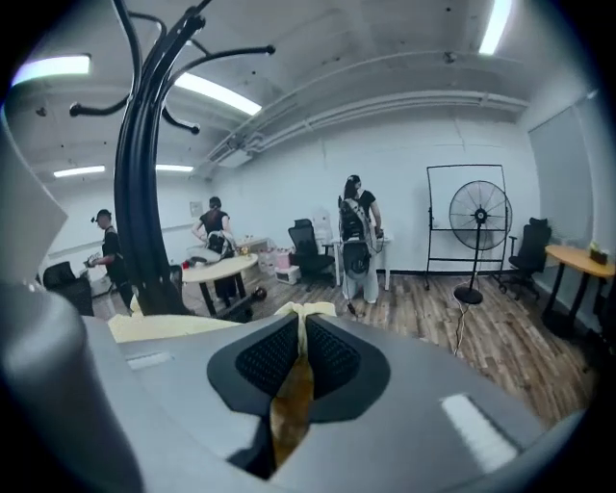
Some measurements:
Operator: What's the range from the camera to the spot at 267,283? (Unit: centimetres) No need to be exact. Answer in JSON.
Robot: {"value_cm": 265}
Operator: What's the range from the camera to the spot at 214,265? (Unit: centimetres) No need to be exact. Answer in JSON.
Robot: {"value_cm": 153}
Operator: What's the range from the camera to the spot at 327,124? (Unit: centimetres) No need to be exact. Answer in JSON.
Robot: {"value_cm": 201}
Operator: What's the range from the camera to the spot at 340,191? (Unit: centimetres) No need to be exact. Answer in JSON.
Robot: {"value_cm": 251}
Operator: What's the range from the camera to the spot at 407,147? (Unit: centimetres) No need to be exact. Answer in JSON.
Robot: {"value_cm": 181}
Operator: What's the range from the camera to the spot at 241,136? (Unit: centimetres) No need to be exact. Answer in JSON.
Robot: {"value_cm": 259}
